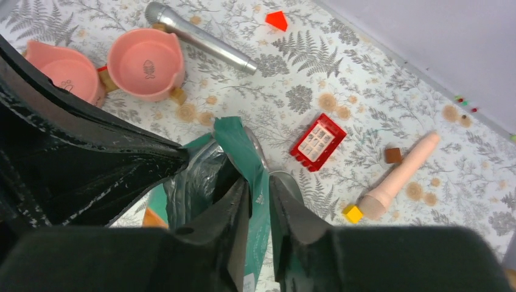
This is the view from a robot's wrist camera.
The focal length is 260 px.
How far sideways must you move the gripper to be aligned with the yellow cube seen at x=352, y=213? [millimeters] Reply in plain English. I need to move sideways to line up with the yellow cube seen at x=352, y=213, and the move is 176mm right.
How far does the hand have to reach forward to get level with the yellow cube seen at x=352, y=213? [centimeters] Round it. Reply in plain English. Looking down the gripper's axis, the fingertips are behind the yellow cube seen at x=352, y=213 by 15cm.
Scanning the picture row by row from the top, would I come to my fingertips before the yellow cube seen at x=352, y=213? Yes.
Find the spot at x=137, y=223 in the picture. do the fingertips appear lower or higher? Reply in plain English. The fingertips are higher in the picture.
